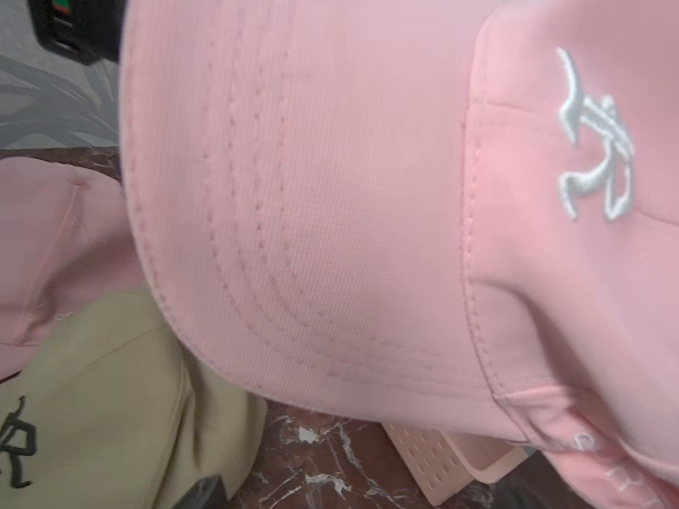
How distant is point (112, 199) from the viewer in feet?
1.190

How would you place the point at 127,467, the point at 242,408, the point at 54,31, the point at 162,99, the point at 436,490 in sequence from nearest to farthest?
the point at 162,99 < the point at 54,31 < the point at 127,467 < the point at 242,408 < the point at 436,490

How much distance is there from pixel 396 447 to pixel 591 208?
0.329m

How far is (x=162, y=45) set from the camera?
0.076 m

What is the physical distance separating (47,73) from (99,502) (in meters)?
0.605

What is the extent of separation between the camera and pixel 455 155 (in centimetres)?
9.1

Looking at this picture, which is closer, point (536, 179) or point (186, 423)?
point (536, 179)

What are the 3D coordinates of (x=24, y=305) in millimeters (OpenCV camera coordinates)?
(-249, 39, 303)

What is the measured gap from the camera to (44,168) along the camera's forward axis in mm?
342

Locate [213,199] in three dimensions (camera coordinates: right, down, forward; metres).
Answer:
(-0.028, -0.011, 0.084)

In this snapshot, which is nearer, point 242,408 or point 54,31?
point 54,31

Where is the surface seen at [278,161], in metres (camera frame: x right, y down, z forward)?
(-0.013, -0.019, 0.083)

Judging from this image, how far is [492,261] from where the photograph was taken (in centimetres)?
9.0

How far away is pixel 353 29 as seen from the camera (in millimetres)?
89

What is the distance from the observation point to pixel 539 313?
0.089 meters

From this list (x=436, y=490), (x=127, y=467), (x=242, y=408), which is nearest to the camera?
(x=127, y=467)

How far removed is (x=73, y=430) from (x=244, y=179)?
0.744 ft

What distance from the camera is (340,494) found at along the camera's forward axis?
0.313 meters

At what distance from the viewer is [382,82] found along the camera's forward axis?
89 mm

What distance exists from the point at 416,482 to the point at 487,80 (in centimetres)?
35.1

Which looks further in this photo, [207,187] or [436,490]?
[436,490]

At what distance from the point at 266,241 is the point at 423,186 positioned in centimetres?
3.9

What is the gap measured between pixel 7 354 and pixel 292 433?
244 mm
